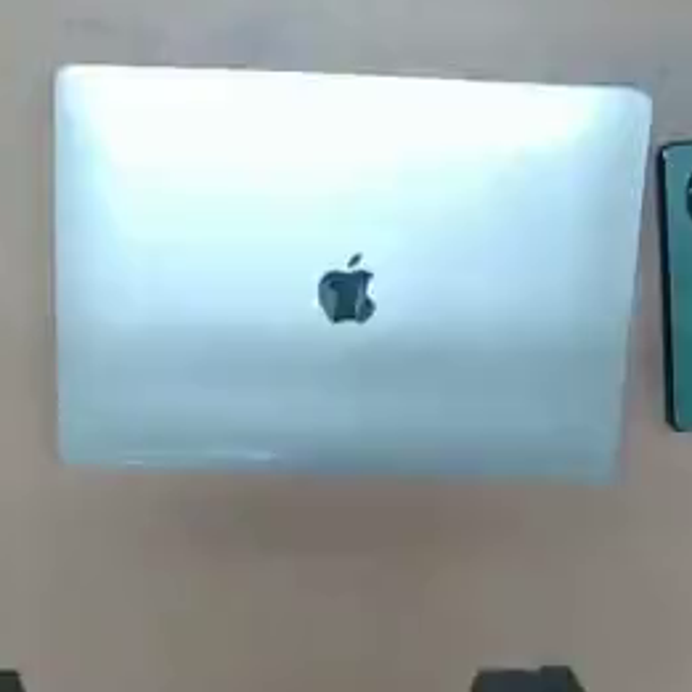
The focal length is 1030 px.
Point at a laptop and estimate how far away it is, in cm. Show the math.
Location: (361, 277)
Edges: (57, 265), (634, 282)
Span in the image = √((634 − 57)² + (282 − 265)²) = 577 px
True span ≈ 30.6 cm
Depth = focal length × true span ÷ span in the image = 1030 × 30.6 ÷ 577 = 54.6 cm
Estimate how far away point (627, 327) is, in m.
0.549
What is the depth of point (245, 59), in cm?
53.0
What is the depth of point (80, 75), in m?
0.524
